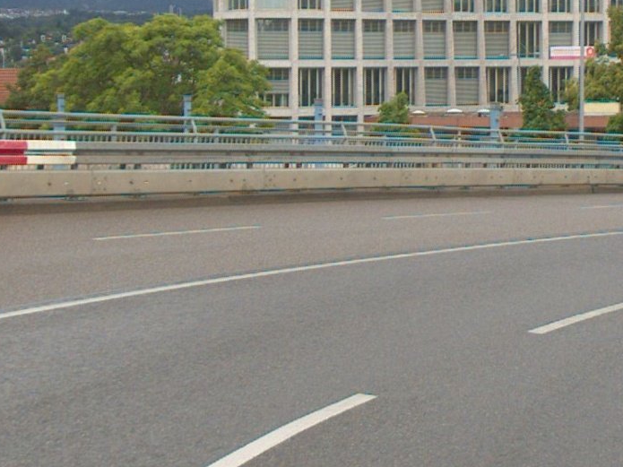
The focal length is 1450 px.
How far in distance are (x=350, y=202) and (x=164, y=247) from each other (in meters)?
9.55

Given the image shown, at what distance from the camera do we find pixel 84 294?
11725 mm

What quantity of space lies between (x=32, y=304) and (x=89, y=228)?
6.66m

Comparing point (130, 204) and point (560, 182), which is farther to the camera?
point (560, 182)

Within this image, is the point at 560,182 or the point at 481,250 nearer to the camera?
the point at 481,250

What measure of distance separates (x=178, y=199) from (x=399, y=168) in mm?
6208

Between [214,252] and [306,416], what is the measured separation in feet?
25.5

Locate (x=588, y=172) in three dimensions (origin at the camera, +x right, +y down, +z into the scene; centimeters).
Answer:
(631, -131, 3268)

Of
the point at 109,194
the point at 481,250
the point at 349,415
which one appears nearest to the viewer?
the point at 349,415

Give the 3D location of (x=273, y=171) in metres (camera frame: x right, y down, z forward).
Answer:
(-0.62, -0.98, 24.28)

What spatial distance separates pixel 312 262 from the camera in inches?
578

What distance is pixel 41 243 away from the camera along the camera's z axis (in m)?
15.8

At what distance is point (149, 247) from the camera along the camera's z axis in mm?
15551

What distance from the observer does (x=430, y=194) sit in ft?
90.6

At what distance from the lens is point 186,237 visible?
56.0 feet

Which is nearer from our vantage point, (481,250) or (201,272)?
(201,272)

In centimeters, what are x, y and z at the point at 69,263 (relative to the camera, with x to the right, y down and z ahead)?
(-224, 26, 1365)

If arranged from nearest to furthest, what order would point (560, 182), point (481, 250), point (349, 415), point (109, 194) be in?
point (349, 415)
point (481, 250)
point (109, 194)
point (560, 182)

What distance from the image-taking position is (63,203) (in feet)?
66.7

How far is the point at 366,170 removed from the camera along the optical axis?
2633 cm

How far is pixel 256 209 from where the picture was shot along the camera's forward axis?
22304 millimetres

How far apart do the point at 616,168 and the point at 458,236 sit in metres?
16.5

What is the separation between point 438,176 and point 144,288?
53.7 feet
